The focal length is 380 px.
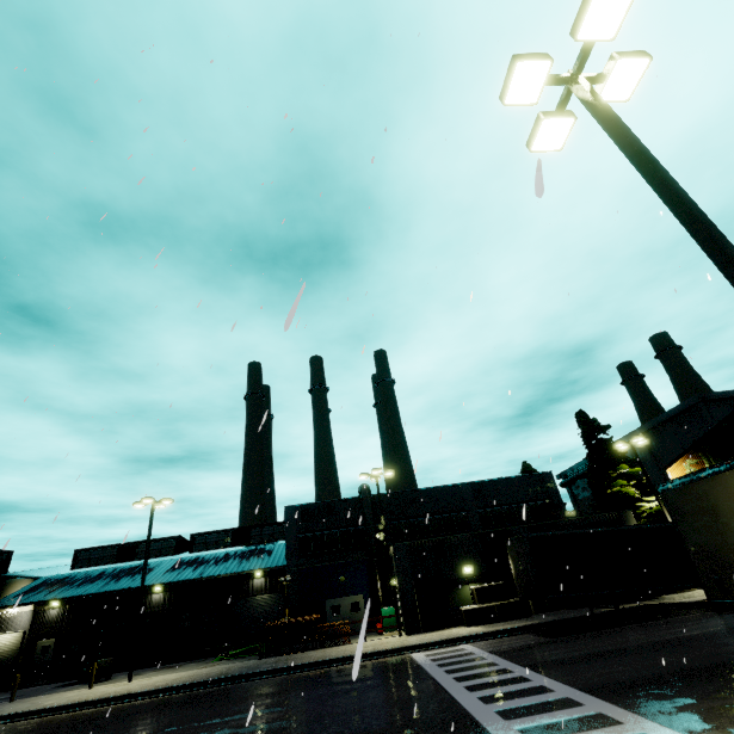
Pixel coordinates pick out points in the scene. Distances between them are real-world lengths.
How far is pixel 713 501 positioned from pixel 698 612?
13.6 meters

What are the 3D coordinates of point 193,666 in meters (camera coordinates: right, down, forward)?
(-11.50, 19.92, 25.00)

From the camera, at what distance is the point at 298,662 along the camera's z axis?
61.3ft

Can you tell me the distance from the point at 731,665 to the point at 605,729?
5.40 meters

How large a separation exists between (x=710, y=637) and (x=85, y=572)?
46490 mm

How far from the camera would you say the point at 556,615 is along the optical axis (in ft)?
70.7

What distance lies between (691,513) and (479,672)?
852 centimetres

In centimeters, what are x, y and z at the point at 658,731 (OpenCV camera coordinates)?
(520, 652, 683)

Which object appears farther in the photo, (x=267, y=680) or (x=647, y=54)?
(x=267, y=680)

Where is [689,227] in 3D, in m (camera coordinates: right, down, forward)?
(4.06, -1.75, 4.89)

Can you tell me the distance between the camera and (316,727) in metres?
9.76

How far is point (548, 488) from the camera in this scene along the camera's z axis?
35312 mm

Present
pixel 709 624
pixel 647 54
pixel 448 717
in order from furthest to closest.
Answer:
pixel 709 624, pixel 448 717, pixel 647 54

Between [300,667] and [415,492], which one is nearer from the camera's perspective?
[300,667]

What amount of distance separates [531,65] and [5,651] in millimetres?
51120

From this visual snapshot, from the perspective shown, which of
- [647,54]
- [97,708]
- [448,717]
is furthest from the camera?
[97,708]

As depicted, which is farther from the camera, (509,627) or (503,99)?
(509,627)

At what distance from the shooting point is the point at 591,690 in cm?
943

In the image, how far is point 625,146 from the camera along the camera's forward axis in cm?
573

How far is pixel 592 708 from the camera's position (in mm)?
8299

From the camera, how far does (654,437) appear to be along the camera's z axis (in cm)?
4778

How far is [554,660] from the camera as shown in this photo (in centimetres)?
1285

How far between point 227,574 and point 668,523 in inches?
1228
